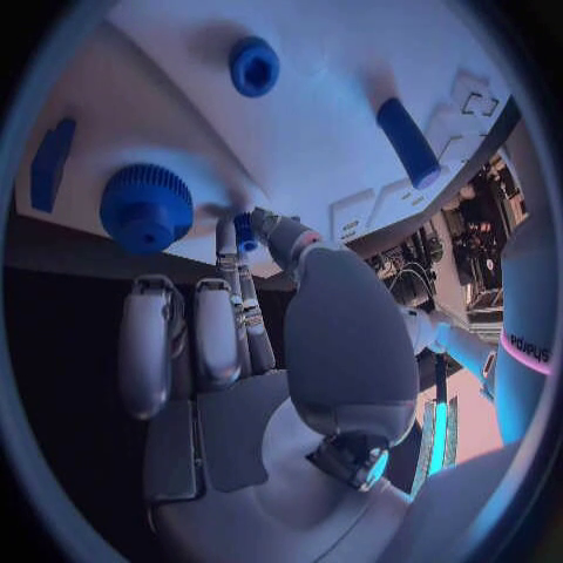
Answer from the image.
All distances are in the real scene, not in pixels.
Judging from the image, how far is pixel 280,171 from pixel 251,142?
approximately 3.0 cm
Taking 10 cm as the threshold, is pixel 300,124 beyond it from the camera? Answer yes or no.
no
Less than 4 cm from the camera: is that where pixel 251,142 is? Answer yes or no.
no
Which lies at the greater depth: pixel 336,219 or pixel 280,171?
pixel 336,219
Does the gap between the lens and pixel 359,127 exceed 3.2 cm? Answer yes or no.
yes
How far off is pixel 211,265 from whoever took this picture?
approximately 20.5 cm
